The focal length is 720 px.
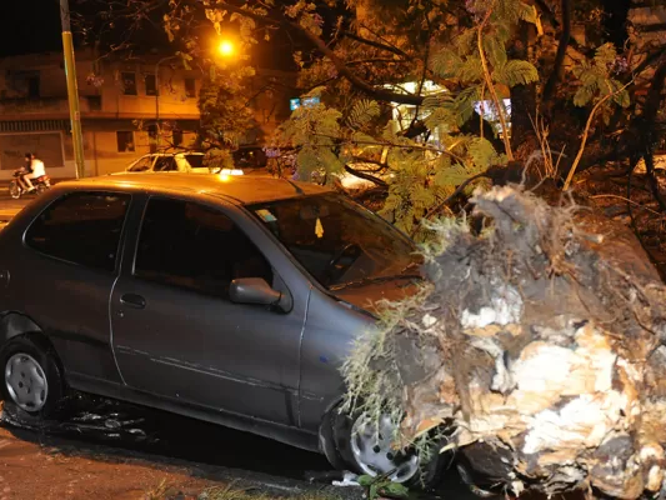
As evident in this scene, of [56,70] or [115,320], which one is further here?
[56,70]

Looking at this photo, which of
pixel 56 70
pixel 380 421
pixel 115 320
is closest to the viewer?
pixel 380 421

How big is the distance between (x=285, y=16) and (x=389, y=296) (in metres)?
5.45

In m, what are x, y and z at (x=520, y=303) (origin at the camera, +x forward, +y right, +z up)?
(2.36, 0.62, -0.18)

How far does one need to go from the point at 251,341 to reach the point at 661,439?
2.42 m

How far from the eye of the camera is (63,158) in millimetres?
42352

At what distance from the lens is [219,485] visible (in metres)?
3.88

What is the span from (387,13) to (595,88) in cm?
297

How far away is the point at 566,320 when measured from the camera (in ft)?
7.53

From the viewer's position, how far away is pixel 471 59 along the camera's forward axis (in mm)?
5399

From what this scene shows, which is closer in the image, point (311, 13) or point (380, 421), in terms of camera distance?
point (380, 421)

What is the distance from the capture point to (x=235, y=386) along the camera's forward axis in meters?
4.29

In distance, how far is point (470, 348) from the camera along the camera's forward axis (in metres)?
2.37

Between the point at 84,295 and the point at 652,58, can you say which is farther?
the point at 652,58

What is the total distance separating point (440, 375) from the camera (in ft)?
8.00

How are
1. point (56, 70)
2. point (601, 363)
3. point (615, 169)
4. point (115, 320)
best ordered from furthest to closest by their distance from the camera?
point (56, 70)
point (615, 169)
point (115, 320)
point (601, 363)

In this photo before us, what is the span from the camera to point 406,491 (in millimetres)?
3949

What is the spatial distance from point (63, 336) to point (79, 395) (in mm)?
705

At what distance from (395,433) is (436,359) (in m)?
0.51

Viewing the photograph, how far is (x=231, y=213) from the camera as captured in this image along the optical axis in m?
4.47

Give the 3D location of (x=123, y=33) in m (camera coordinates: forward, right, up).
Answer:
(9.81, -2.84, 2.94)

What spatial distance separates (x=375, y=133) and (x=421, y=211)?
52.7 inches

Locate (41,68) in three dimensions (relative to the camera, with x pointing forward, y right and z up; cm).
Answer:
(4065, -1630, 1018)
